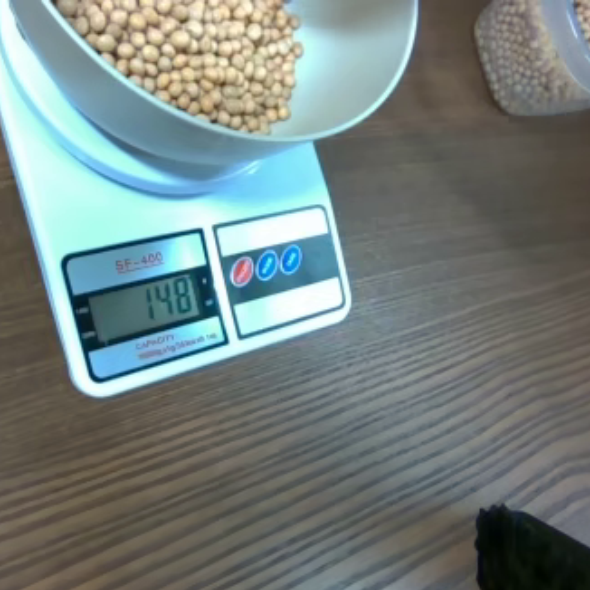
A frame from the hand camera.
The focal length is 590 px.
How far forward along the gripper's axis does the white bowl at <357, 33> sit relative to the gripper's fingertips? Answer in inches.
Something like 8.6 in.
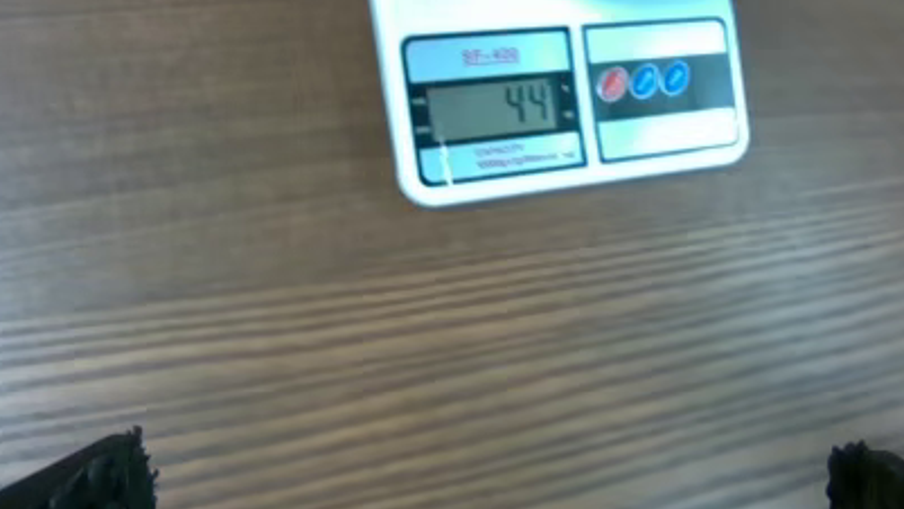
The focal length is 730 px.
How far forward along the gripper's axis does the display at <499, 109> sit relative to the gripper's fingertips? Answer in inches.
Something like 7.8 in.
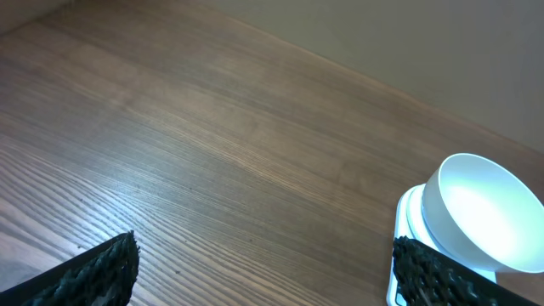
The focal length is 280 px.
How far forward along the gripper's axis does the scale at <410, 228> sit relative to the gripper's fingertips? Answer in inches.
Something like 9.4 in.
